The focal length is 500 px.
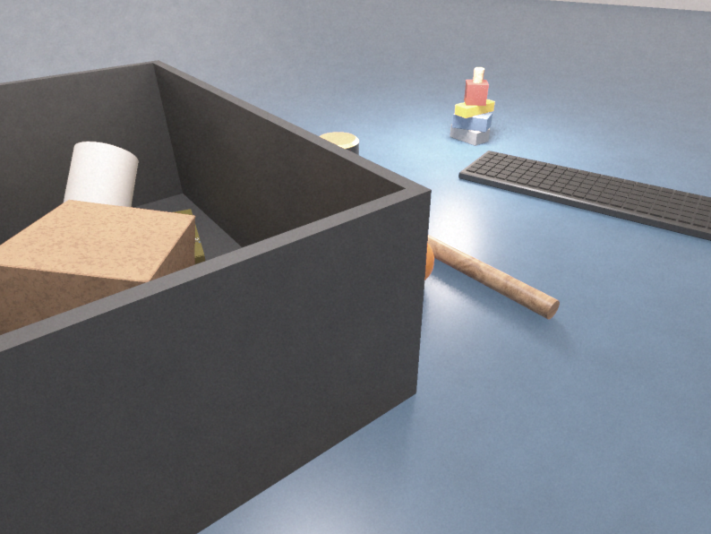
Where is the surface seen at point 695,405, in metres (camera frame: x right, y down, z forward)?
(0.324, 0.132, 0.476)

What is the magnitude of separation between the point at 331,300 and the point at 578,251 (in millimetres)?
483

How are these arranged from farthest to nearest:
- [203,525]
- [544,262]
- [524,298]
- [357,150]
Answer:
[357,150] → [544,262] → [524,298] → [203,525]

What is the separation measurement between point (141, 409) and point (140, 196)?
61.9cm

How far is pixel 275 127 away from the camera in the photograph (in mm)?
509

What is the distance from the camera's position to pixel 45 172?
73.4cm

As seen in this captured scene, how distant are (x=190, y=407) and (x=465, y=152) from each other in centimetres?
84.0

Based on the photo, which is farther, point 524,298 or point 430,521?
point 524,298

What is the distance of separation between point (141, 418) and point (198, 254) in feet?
1.315

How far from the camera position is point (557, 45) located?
1932mm

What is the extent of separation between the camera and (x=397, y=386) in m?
0.466

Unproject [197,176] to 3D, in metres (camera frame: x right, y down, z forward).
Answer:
(-0.245, -0.141, 0.775)

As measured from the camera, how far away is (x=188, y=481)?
1.151 ft

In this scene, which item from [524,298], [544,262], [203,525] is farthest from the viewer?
[544,262]

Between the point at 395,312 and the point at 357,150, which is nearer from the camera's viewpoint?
the point at 395,312

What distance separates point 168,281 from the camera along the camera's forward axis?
279 mm

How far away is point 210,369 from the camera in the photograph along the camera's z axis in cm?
31.8

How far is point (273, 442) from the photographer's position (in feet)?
1.278

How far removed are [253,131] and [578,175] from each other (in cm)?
60.3

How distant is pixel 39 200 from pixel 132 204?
13.3cm

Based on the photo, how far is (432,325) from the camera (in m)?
0.578

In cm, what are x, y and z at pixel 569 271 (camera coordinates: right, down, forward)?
(28.5, 0.7, 66.3)

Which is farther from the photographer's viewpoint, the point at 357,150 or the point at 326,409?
the point at 357,150
